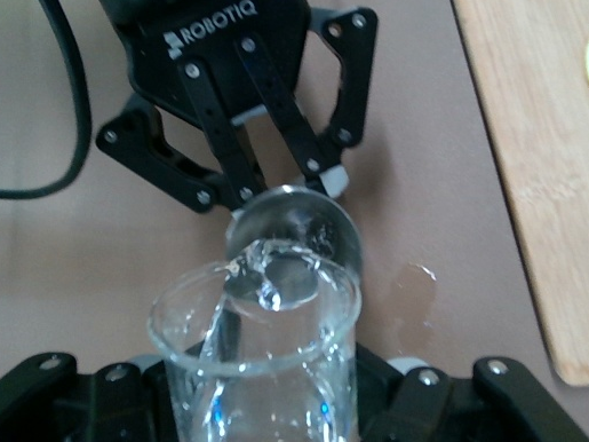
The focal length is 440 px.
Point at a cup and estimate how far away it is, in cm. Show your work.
Pixel: (255, 350)
Edges: (153, 340), (353, 340)
Size in pixels = 353 - 153 = 200 px
Real size ≈ 5.2 cm
Distance from the camera = focal length · real size / size in pixels = 440 · 5.2 / 200 = 11.4 cm
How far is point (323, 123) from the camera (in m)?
0.302
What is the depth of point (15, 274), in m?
0.367
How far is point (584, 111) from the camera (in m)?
0.231
